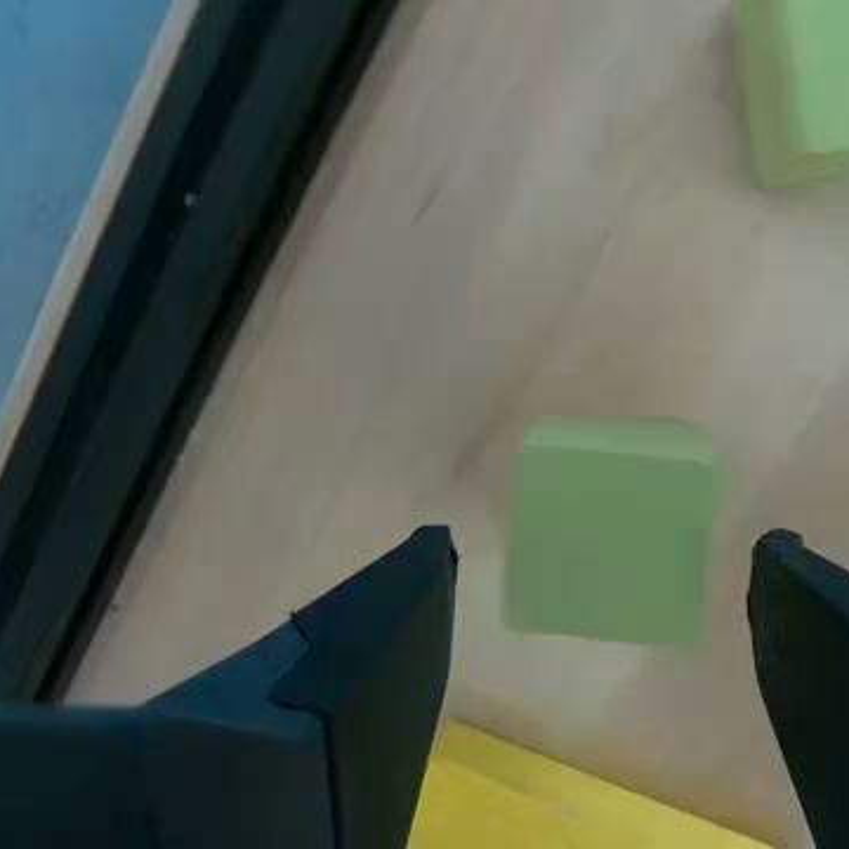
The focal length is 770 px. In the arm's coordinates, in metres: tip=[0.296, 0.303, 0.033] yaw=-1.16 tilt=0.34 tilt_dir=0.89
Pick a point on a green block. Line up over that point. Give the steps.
Green block: at (614, 479)
Spot straight below the gripper: (604, 553)
Offset right in the picture ~ 0.002 m
Offset up in the picture ~ 0.011 m
Picture right, in the arm's axes = (cos(yaw), sin(yaw)) = (cos(-1.16), sin(-1.16)) = (0.399, -0.917)
Picture up, in the arm's axes = (-sin(yaw), cos(yaw)) = (0.917, 0.399)
Move = offset right * picture right + offset up * picture up = 0.002 * (0.399, -0.917) + 0.011 * (0.917, 0.399) = (0.011, 0.003) m
Target = tip + move = (0.296, 0.303) + (0.011, 0.003) = (0.307, 0.306) m
Length of the move = sqrt(0.011**2 + 0.003**2) = 0.011 m
Lined up to begin with (within 0.02 m)? 0.011 < 0.02, so yes
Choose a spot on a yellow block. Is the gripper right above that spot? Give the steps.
Yellow block: at (505, 800)
Spot straight below the gripper: (604, 553)
Offset right in the picture ~ -0.021 m
Offset up in the picture ~ -0.052 m
Picture right, in the arm's axes = (cos(yaw), sin(yaw)) = (cos(-1.16), sin(-1.16)) = (0.399, -0.917)
Picture up, in the arm's axes = (-sin(yaw), cos(yaw)) = (0.917, 0.399)
Move = offset right * picture right + offset up * picture up = -0.021 * (0.399, -0.917) + (-0.052) * (0.917, 0.399) = (-0.056, -0.001) m
Target = tip + move = (0.296, 0.303) + (-0.056, -0.001) = (0.240, 0.302) m
Length of the move = sqrt((-0.056)**2 + (-0.001)**2) = 0.056 m
Lined up (within 0.02 m)? 0.056 >= 0.02, so no
